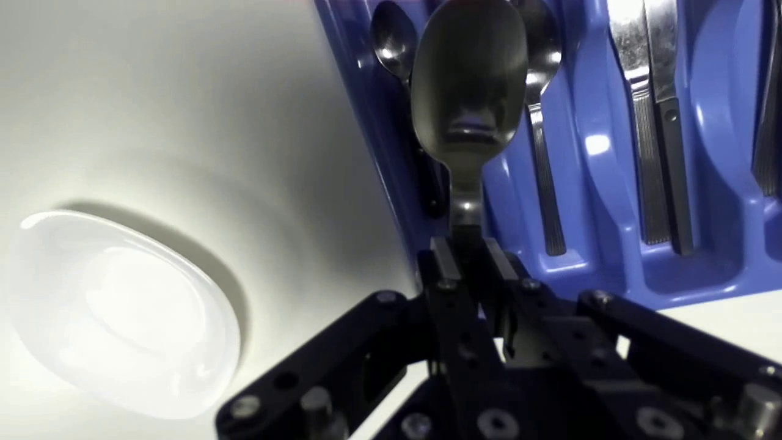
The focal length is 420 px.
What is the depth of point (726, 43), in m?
0.241
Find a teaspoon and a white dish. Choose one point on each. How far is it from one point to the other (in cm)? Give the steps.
Teaspoon: pixel (468, 113), depth ≈ 15.6 cm
White dish: pixel (134, 317), depth ≈ 40.4 cm
Offset across the image ≈ 30.5 cm
Depth offset = 40.4 − 15.6 = 24.8 cm
Straight-line distance = √(offset across the image² + depth offset²) = √(30.5² + 24.8²) = 39.3 cm
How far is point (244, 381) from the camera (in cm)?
42.4
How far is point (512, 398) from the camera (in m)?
0.076
